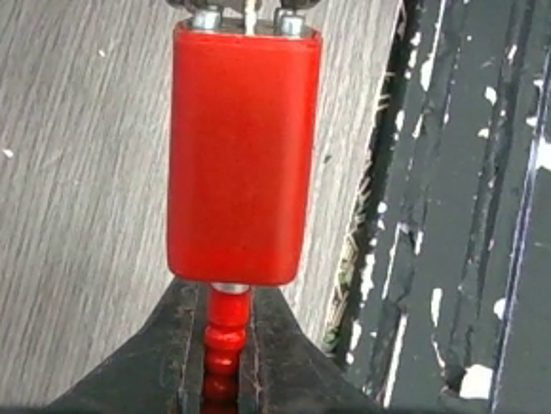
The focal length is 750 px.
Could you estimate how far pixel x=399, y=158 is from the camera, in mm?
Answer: About 294 mm.
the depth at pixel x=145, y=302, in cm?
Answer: Close to 26.3 cm.
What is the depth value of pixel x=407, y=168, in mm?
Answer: Approximately 294 mm.
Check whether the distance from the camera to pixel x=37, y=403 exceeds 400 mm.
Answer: No.
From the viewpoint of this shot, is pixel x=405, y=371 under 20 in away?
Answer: Yes.
